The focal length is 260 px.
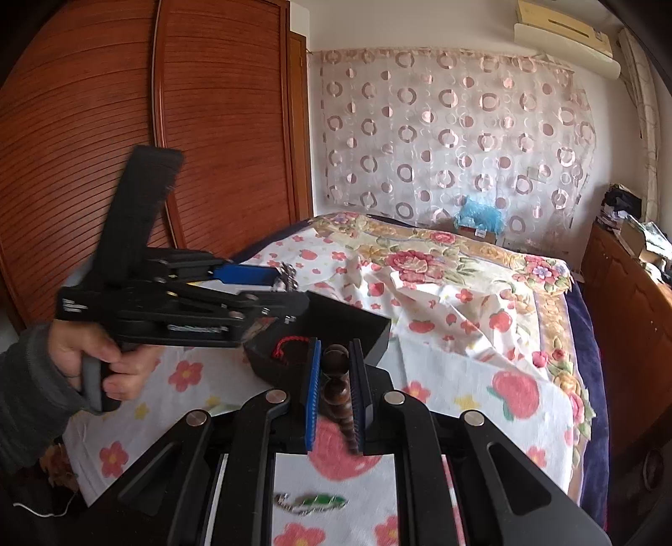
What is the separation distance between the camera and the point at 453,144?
5.156ft

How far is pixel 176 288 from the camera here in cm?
13.1

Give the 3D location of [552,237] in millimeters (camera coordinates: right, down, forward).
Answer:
(1652, -353, 1421)

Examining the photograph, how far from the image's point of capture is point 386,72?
4.872 ft

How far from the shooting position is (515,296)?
0.854 meters

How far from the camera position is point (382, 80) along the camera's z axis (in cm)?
153.4

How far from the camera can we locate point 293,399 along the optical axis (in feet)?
0.261

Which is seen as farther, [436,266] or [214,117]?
[436,266]

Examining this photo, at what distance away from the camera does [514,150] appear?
1338 millimetres

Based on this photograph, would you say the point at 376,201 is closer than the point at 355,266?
No

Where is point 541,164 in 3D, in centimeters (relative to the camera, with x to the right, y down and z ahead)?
(147.5, -84.7, 125.2)

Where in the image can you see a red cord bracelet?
(285, 345)

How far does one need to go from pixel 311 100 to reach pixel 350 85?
1.329 feet

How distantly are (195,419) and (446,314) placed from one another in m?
0.756

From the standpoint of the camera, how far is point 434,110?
4.904 feet

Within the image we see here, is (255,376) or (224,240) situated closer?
(255,376)

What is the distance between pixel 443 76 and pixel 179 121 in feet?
5.759

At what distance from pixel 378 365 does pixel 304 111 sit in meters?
2.287
